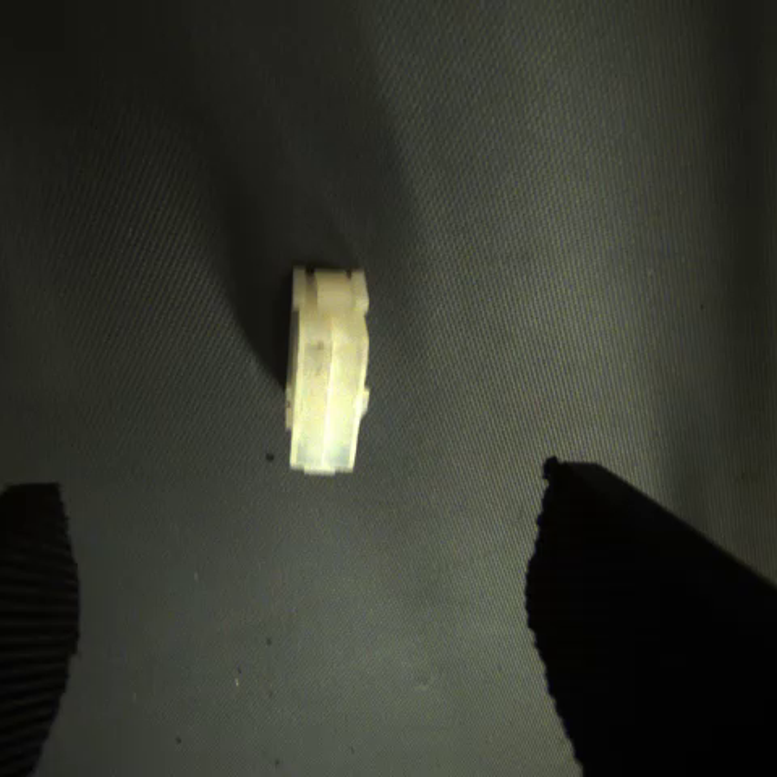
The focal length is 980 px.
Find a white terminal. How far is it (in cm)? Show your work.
Location: (327, 395)
Edges: (327, 271), (327, 473)
Size in pixels = 473 - 271 = 202 px
True size ≈ 3.3 cm
Distance from the camera = focal length × true size / size in pixels = 980 × 3.3 / 202 = 16.0 cm
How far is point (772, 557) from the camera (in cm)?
18.5
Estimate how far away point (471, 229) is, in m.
0.15
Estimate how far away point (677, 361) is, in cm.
16.3
